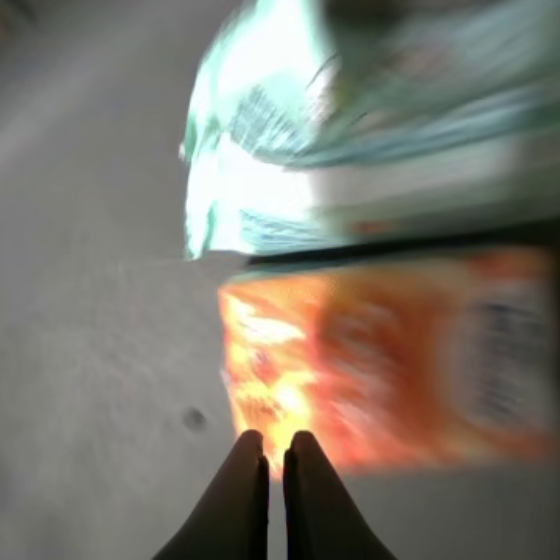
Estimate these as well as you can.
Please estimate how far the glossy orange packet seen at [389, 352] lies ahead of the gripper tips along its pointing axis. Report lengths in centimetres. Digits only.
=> 2.5
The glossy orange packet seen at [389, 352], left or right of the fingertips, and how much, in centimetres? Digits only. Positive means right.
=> 2.7
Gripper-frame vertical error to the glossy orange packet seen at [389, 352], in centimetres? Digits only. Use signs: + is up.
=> 0.7
